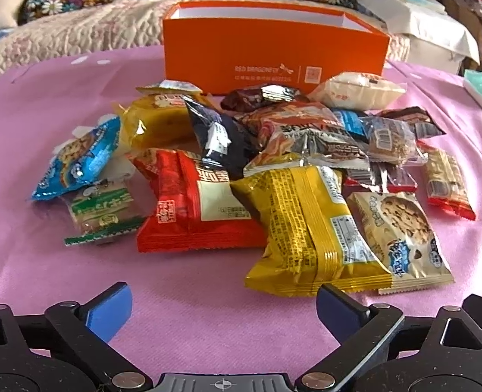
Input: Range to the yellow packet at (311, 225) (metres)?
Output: 0.19 metres
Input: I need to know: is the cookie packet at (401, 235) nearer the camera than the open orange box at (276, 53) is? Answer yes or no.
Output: yes
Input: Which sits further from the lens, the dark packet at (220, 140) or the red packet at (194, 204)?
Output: the dark packet
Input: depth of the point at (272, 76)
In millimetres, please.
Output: 388 millimetres
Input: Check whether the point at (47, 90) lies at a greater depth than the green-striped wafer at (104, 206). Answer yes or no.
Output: yes
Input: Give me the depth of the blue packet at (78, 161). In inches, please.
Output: 10 inches
